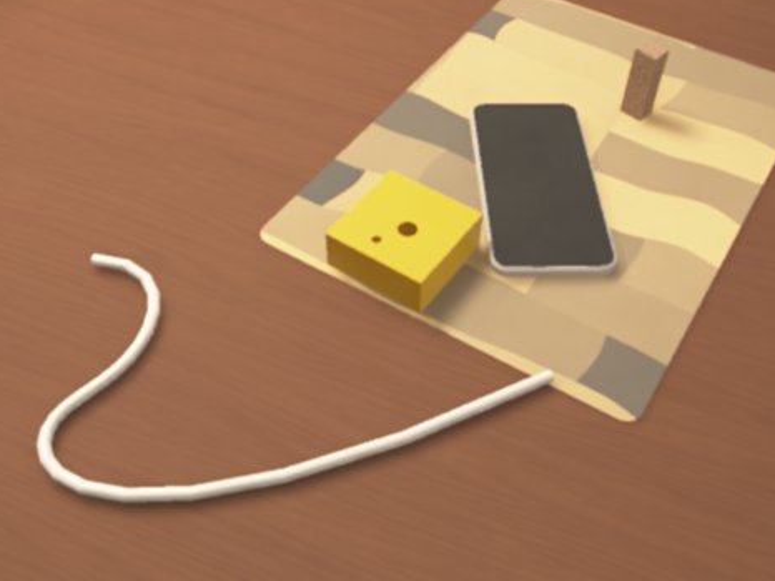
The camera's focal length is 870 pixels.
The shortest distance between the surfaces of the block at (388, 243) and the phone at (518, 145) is 0.004 m.
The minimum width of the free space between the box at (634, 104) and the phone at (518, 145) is 0.033 m.
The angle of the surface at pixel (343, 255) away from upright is 0°.
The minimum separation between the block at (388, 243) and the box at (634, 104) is 0.171 m.
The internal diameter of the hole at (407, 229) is 0.012 m.
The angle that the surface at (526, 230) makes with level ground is 0°.
